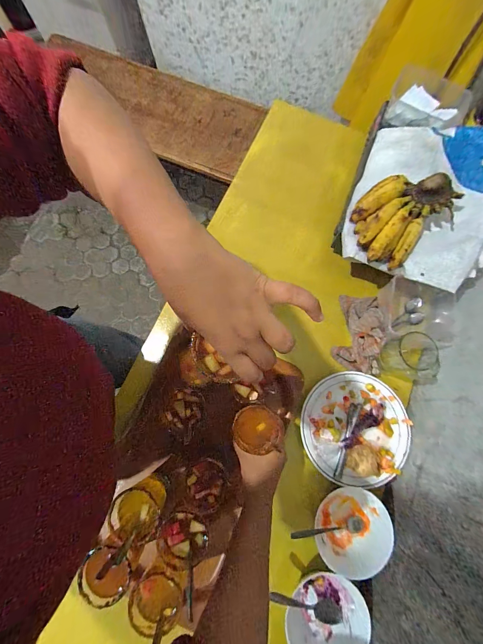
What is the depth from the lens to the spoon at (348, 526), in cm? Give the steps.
Edge pixels: (291, 533), (365, 524)
True size across the view ≈ 14.3 cm
Apparent size = √((365 − 291)² + (533 − 524)²) = 75 px
Focal length ≈ 270 px
Depth = focal length × true size ÷ apparent size = 270 × 14.3 ÷ 75 = 51.5 cm
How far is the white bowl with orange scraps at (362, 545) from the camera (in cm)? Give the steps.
Edge pixels: (354, 487), (354, 581)
True size across the view ≈ 18.3 cm
Apparent size = 581 − 487 = 94 px
Depth = focal length × true size ÷ apparent size = 270 × 18.3 ÷ 94 = 52.6 cm
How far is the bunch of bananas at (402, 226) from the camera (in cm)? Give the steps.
Edge pixels: (363, 250), (445, 173)
True size across the view ≈ 23.3 cm
Apparent size = √((445 − 363)² + (250 − 173)²) = 112 px
Depth = focal length × true size ÷ apparent size = 270 × 23.3 ÷ 112 = 56.2 cm
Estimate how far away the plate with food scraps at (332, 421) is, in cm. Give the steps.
Edge pixels: (355, 371), (355, 487)
True size across the view ≈ 23.9 cm
Apparent size = 487 − 371 = 116 px
Depth = focal length × true size ÷ apparent size = 270 × 23.9 ÷ 116 = 55.6 cm
